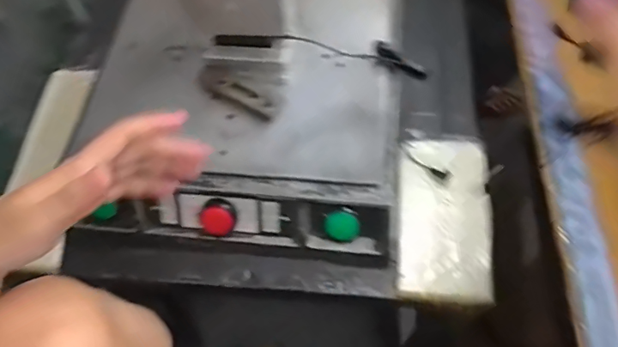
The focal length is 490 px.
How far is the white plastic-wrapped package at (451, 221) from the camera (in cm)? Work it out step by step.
Edge pixels: (445, 139), (445, 303)
Physical span ≈ 19.5 cm
Apparent span = 303 − 139 = 164 px
Distance = focal length × physical span ÷ apparent span = 490 × 19.5 ÷ 164 = 58.3 cm
